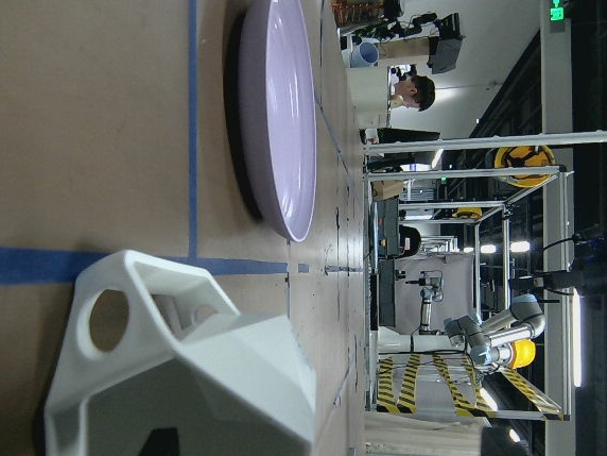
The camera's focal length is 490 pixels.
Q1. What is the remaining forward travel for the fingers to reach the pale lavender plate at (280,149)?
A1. 279 millimeters.

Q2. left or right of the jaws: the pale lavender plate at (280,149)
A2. Looks like left.

